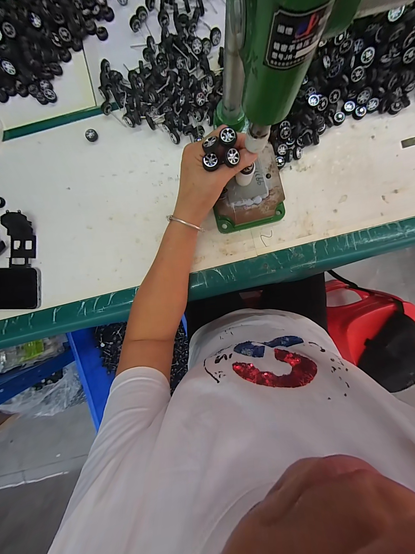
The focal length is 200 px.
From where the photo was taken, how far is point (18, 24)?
33.7 centimetres

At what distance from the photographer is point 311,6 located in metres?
0.101

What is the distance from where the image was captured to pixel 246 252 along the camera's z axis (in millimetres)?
360

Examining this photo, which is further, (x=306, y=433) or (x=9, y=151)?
(x=9, y=151)

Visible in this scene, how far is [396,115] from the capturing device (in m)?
0.343

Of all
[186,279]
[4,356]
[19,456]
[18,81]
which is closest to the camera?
[186,279]

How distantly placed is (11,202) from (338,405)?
0.573 m

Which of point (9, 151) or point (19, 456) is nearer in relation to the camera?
point (9, 151)

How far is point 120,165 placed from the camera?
368 millimetres

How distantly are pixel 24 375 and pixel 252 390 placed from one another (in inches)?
32.75

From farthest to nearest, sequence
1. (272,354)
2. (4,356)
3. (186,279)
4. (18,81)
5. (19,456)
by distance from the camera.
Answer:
(19,456)
(4,356)
(18,81)
(186,279)
(272,354)

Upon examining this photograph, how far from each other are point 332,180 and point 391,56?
19.0 centimetres

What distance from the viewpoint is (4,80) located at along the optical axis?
361 mm

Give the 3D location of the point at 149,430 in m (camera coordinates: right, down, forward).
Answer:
(-0.056, 0.149, 0.197)

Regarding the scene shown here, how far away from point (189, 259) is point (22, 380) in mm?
750

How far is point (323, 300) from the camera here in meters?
0.586

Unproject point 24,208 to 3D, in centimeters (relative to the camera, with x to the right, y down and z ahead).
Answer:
(-33.3, -12.4, 37.0)

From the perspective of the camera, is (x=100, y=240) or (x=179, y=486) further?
(x=100, y=240)

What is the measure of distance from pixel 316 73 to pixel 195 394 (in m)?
0.504

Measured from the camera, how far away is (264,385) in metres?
0.225

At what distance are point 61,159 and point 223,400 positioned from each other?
0.473 m

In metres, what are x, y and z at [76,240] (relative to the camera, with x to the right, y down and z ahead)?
(-0.237, -0.066, 0.369)

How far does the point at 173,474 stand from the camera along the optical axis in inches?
6.49
